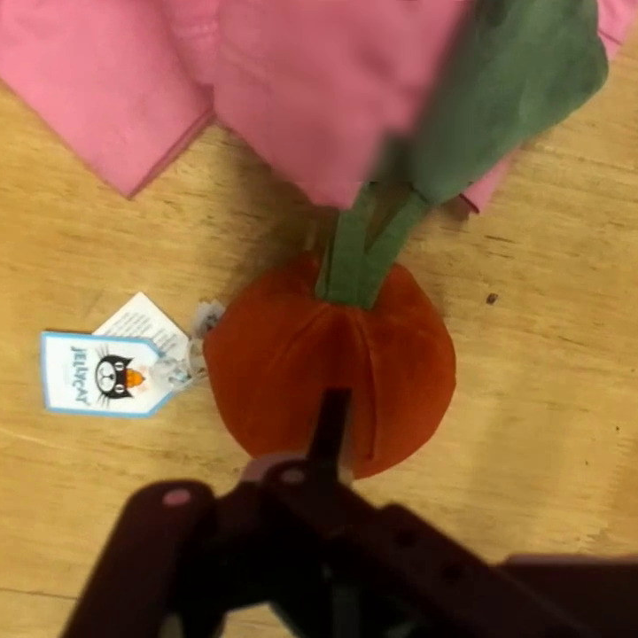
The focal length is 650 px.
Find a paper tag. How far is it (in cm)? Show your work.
Location: (97, 382)
Opposite edges: (41, 371), (155, 378)
Apparent span = √((155 - 41)² + (378 - 371)²) = 114 px
Physical span ≈ 4.2 cm
Distance from the camera = focal length · physical span / apparent span = 650 · 4.2 / 114 = 23.9 cm
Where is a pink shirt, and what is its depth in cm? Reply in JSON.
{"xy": [125, 67], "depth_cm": 21.4}
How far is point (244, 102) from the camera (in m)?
0.152
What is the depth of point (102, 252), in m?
0.242
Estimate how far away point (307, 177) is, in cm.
14.8
